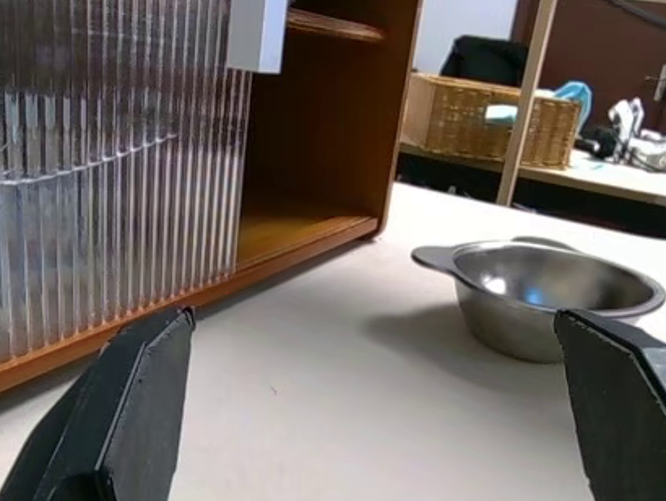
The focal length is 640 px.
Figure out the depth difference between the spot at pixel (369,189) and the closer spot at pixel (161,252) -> 23.6 cm
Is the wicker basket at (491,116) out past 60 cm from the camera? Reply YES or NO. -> YES
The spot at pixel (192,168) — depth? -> 31.6 cm
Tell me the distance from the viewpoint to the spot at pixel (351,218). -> 53.1 cm
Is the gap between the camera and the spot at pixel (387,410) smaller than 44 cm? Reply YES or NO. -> YES
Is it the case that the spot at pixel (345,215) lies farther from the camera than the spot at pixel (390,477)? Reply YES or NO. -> YES
